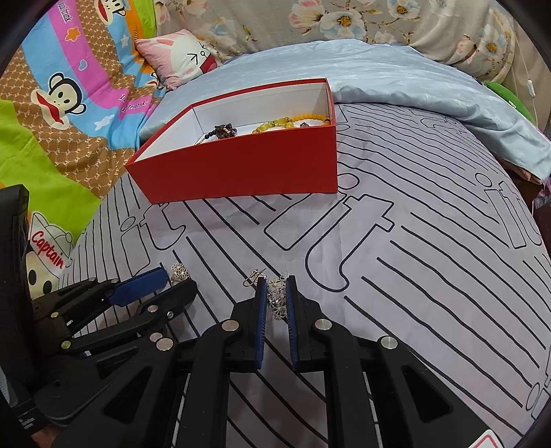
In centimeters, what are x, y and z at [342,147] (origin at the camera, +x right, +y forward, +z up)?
(7.7, 22.7, 9.8)

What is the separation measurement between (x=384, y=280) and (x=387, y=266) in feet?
0.037

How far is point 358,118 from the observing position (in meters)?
0.268

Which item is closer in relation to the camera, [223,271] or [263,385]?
[263,385]

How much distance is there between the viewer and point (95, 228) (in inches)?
9.80

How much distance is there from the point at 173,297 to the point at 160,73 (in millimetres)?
989

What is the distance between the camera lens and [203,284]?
15.9cm

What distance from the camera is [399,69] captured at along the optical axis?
0.376 metres

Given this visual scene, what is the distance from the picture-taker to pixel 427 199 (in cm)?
15.8

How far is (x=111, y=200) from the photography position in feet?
0.933

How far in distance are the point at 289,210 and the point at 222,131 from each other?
0.651 feet

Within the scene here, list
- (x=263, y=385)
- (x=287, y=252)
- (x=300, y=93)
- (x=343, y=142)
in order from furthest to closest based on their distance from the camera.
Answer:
(x=300, y=93)
(x=343, y=142)
(x=287, y=252)
(x=263, y=385)

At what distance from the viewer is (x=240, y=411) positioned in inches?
3.79

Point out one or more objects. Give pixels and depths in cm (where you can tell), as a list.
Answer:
- red box [241,165]: 17.7 cm
- colourful monkey-print blanket [62,103]

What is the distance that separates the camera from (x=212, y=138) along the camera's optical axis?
0.317 m

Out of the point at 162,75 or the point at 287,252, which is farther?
the point at 162,75

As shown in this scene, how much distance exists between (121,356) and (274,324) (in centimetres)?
9.5

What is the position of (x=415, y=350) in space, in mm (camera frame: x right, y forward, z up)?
(85, 96, -73)
